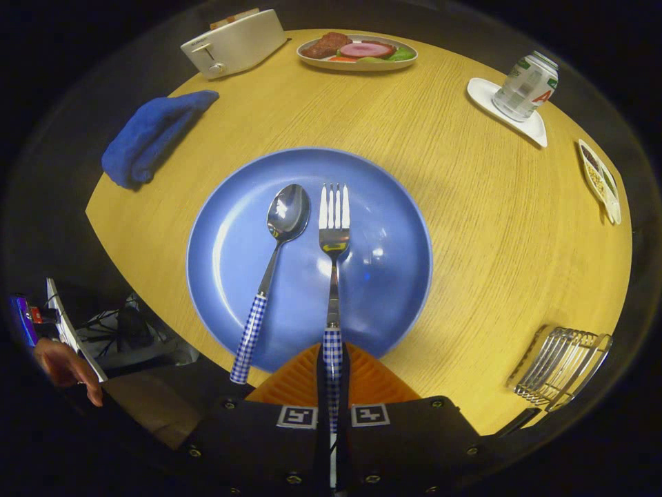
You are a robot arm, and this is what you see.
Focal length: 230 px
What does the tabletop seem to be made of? Light-coloured wood
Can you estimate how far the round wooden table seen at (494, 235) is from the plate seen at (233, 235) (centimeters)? approximately 25 cm
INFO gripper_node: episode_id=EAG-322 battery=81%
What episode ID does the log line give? The episode ID is EAG-322.
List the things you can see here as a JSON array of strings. ["table", "blue plate", "spoon", "fork", "blue cloth", "white toaster", "oval dish of food", "drink can", "white tray", "small divided dish", "metal rack", "gripper", "hand"]
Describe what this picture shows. A gripper reaches over a wooden table set with a blue plate holding cutlery, with a toaster, a blue cloth, a dish of food, a can and a metal rack around it.
